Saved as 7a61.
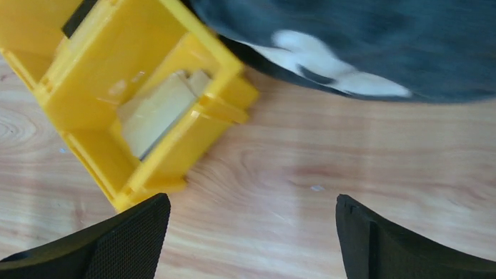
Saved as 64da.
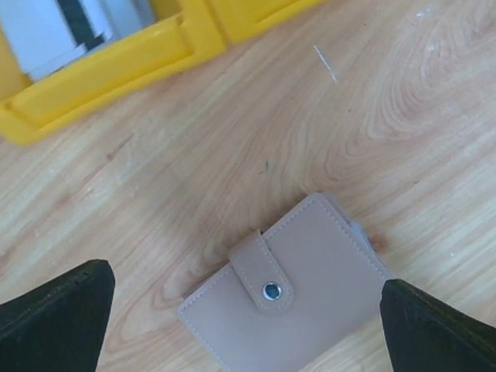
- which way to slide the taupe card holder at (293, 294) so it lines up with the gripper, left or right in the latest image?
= left
